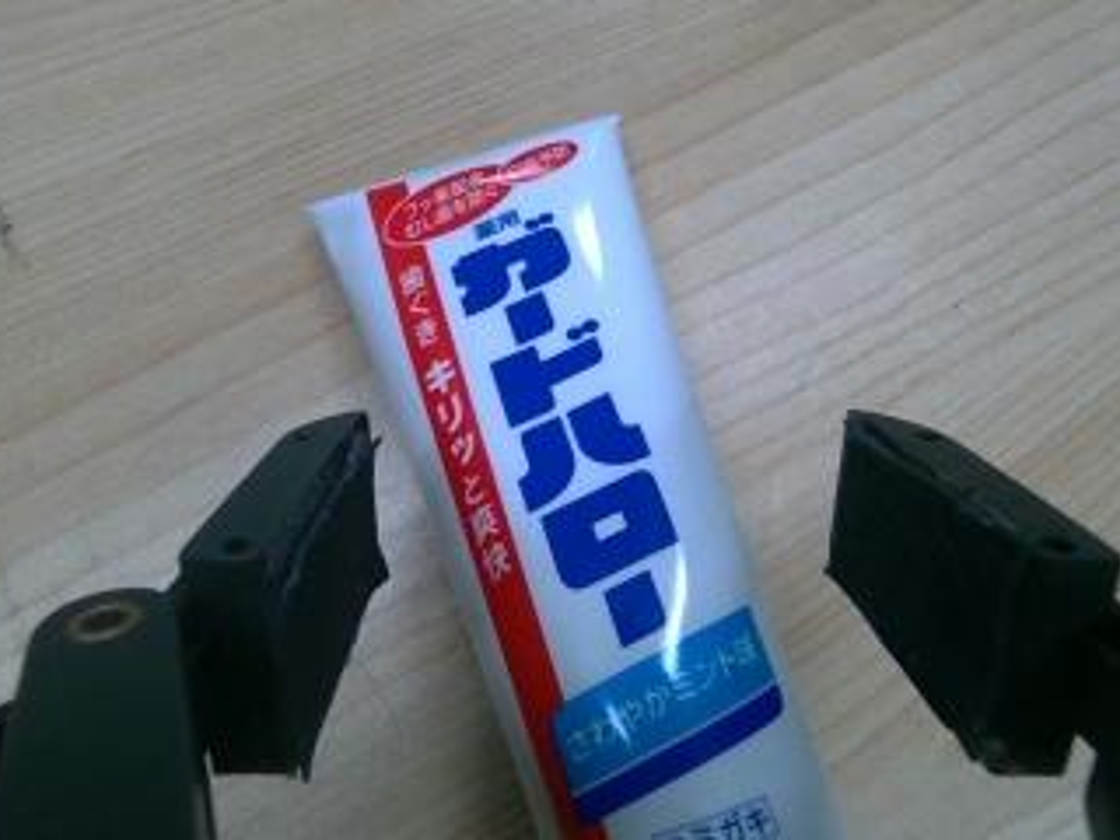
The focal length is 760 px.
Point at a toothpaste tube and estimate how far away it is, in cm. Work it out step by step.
Position in the image: (572, 509)
Edges: (450, 561), (720, 474)
Span in pixels = √((720 - 450)² + (561 - 474)²) = 284 px
Physical span ≈ 4.2 cm
Depth = focal length · physical span / span in pixels = 760 · 4.2 / 284 = 11.2 cm
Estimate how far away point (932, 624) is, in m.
0.080
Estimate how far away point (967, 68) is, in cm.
16.2
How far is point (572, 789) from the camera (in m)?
0.096
